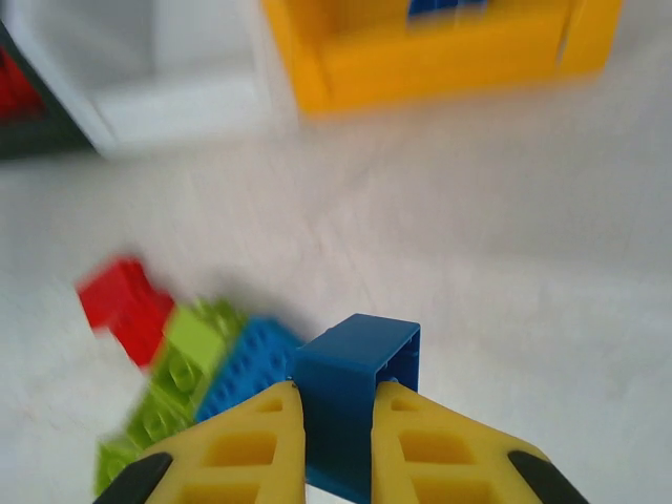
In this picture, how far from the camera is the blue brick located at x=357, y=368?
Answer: 8.2 centimeters
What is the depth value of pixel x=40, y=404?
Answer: 27.6 centimeters
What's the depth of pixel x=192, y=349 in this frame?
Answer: 20.0 centimeters
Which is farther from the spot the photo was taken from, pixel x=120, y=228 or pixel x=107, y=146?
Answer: Pixel x=120, y=228
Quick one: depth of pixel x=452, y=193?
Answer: 19.2 centimeters
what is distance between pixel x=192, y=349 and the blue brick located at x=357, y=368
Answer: 14.0 centimeters
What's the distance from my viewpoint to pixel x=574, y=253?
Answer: 17.4 centimeters
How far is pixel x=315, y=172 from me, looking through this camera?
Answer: 21.6 centimeters
